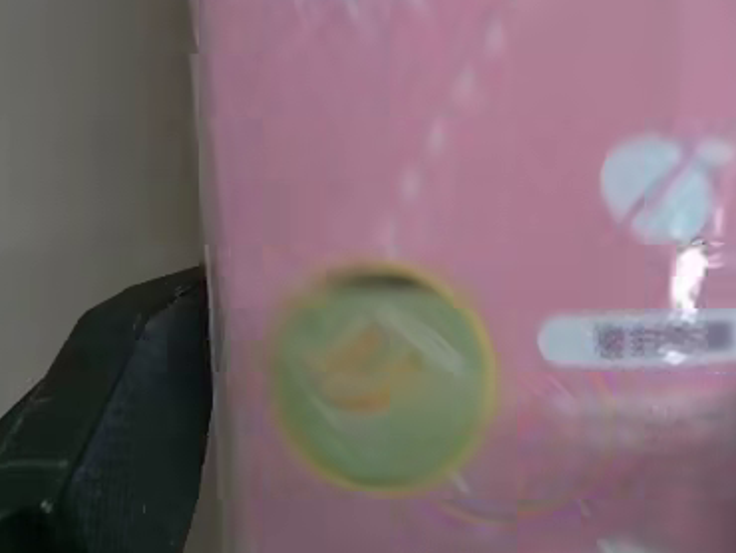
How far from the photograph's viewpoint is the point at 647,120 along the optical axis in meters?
0.072

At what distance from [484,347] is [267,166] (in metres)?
0.027

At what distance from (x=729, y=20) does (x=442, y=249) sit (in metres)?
0.034

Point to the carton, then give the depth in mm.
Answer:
[490,32], 71 mm

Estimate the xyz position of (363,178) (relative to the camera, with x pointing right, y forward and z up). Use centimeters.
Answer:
(0.0, 7.4, 0.9)

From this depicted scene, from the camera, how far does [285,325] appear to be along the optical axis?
76 mm

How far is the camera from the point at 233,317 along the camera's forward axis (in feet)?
0.251

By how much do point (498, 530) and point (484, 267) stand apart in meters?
0.026

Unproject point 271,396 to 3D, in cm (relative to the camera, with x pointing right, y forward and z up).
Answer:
(-0.9, 7.7, -1.1)

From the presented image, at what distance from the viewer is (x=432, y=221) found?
7.4 centimetres

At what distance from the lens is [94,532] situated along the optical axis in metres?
0.065

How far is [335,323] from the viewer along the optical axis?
0.249 feet

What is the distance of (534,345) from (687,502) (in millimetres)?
22

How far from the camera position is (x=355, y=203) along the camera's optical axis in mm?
74

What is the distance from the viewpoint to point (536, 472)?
7.7 centimetres
